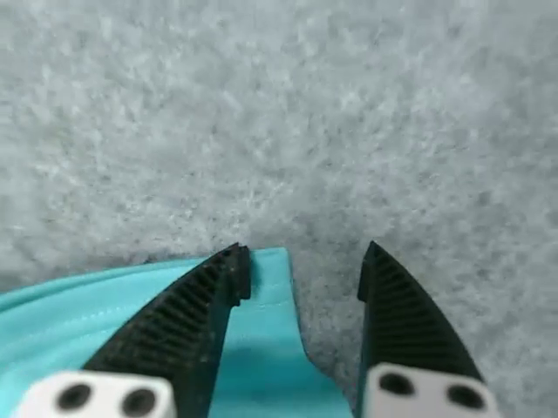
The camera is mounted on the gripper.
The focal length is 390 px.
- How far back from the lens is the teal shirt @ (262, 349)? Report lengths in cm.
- I'd estimate 13.0 centimeters.
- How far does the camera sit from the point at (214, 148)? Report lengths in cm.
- 11.8 centimeters from the camera.
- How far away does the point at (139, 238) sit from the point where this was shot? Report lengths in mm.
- About 125 millimeters.
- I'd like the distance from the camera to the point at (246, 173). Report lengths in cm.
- Maybe 11.9 centimeters.
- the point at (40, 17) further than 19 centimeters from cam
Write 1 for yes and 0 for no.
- 0
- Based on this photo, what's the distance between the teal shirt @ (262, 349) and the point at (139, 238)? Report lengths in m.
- approx 0.054 meters
